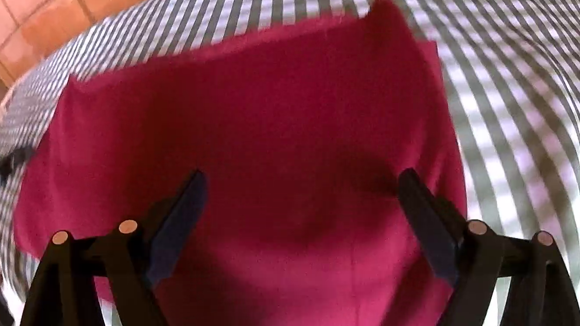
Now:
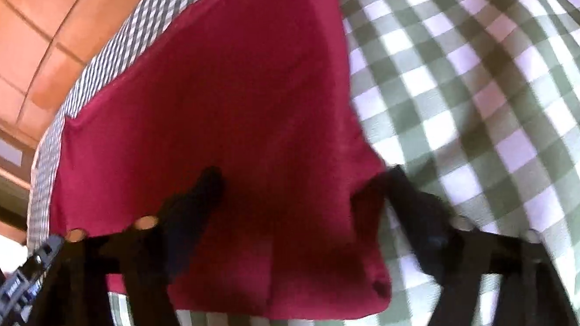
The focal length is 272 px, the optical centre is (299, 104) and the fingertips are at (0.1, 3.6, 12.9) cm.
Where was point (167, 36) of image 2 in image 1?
[243, 43]
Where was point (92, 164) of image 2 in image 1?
[98, 141]
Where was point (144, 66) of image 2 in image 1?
[200, 63]
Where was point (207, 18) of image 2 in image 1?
[297, 42]
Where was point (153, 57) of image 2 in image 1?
[216, 59]
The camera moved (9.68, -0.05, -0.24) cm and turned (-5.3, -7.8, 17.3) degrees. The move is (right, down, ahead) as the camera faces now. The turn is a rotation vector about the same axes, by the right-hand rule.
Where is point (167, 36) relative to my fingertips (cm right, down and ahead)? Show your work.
Match in image 1: (243, 43)
Lens distortion: too large to triangulate
Depth: about 24.6 cm
Right of the camera: about -13.3 cm
Down from the camera: about -6.9 cm
From the fingertips = (right, down, depth) - fingertips = (-13.3, -6.9, 24.6) - (0.1, 3.6, 12.9) = (-13.4, -10.5, 11.7) cm
Between the fingers? no
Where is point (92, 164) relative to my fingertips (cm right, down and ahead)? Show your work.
Match in image 1: (98, 141)
Lens distortion: too large to triangulate
Depth: about 24.0 cm
Right of the camera: about -23.8 cm
Down from the camera: about 6.9 cm
From the fingertips = (right, down, depth) - fingertips = (-23.8, 6.9, 24.0) - (0.1, 3.6, 12.9) = (-23.9, 3.3, 11.1) cm
Between the fingers? no
